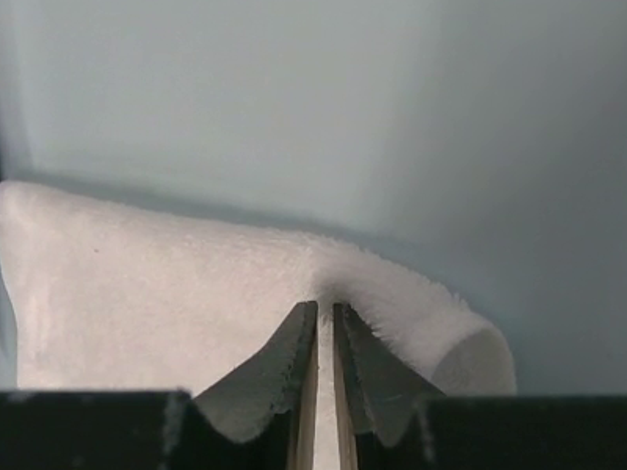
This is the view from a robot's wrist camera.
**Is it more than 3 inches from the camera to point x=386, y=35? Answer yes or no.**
Yes.

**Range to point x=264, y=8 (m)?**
Roughly 0.166 metres.

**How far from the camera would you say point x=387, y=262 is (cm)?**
About 15.2 centimetres.

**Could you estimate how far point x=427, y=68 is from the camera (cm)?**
Roughly 12.8 centimetres.

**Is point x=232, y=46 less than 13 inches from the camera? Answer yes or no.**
Yes.

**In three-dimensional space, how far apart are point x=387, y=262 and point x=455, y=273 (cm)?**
Estimated: 2.1 centimetres.

